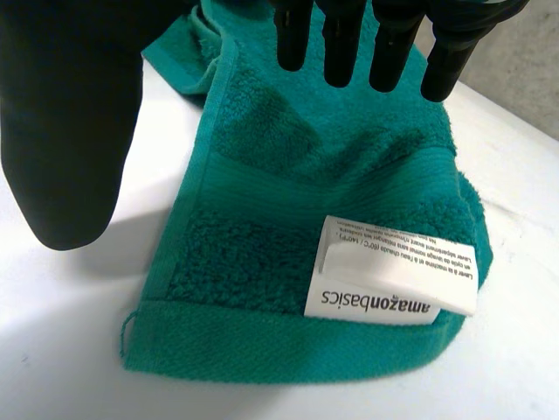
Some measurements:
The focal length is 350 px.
depth reading for the surface at x=536, y=365	151 millimeters.
point-to-point distance the surface at x=530, y=155–the surface at x=536, y=365	384 millimeters.
camera range to the surface at x=520, y=142	475 millimeters.
range to the surface at x=470, y=67	683 millimeters.
which farther the surface at x=530, y=155 or the surface at x=551, y=303	The surface at x=530, y=155.
the surface at x=551, y=303 → the surface at x=553, y=132 length	591 millimeters.
